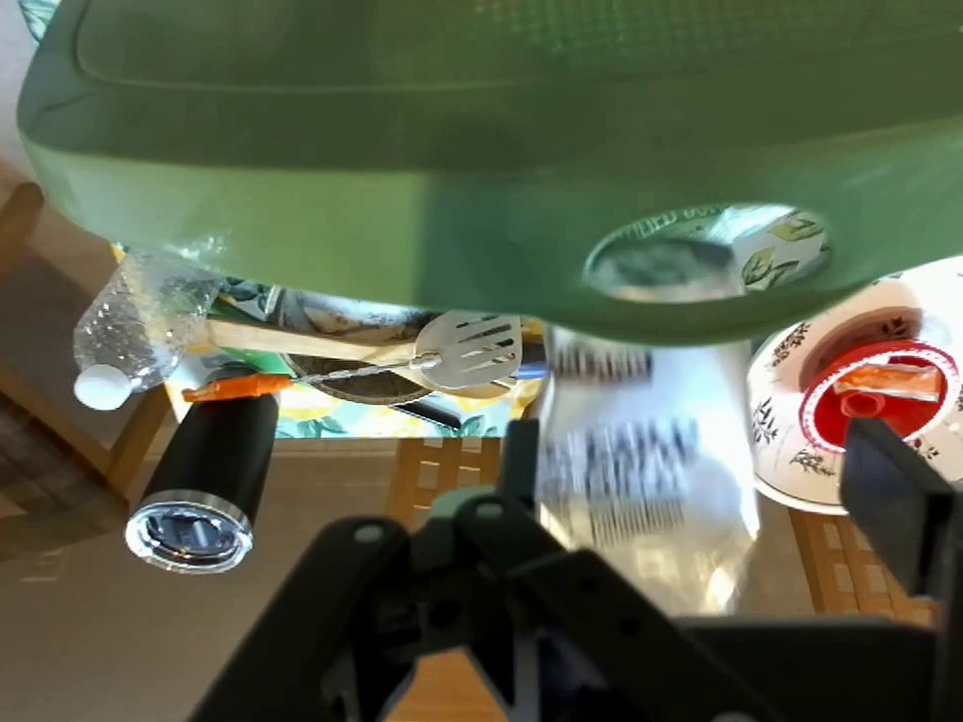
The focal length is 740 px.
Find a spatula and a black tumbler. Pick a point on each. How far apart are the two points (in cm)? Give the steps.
Spatula: pixel (467, 350), depth ≈ 60.5 cm
Black tumbler: pixel (218, 462), depth ≈ 60.6 cm
Difference across the image ≈ 22.6 cm
Depth difference = 60.6 - 60.5 = 0.1 cm
Total distance = sqrt(difference across the image^2 + depth difference^2) = sqrt(22.6^2 + 0.1^2) = 22.6 cm
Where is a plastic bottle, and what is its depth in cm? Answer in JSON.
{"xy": [151, 311], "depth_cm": 50.4}
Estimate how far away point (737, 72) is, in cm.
12.4
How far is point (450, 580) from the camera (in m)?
0.113
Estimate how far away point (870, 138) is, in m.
0.121
